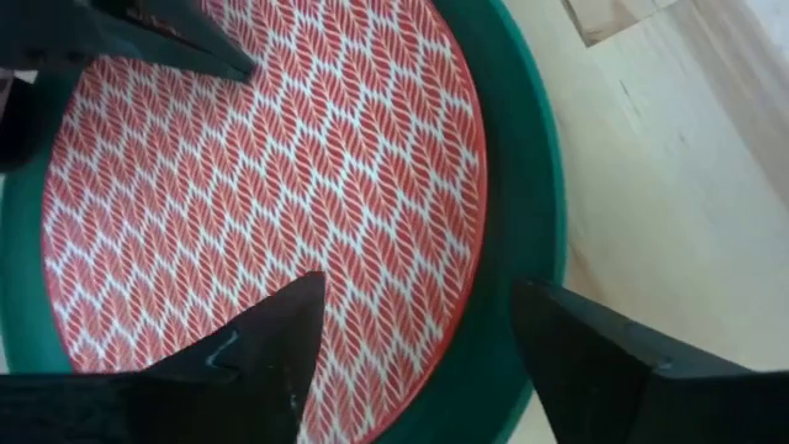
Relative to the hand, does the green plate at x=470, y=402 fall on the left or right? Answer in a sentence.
For alignment with the green plate at x=470, y=402, the direction of travel is right.

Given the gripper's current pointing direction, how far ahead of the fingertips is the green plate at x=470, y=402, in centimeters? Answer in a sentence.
To be level with the green plate at x=470, y=402, the gripper must still advance 0.7 cm.

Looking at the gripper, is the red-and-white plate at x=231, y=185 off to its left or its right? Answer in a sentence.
The side of the gripper that the red-and-white plate at x=231, y=185 is on is the left.

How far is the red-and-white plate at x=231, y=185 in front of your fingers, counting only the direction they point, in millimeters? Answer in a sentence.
In the gripper's forward direction, the gap from the tips to the red-and-white plate at x=231, y=185 measures 70 mm.

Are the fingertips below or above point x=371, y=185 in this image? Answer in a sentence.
In the image, the fingertips are below point x=371, y=185.

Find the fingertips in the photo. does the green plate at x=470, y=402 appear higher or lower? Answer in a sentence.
In the photo, the green plate at x=470, y=402 appears lower than the fingertips.

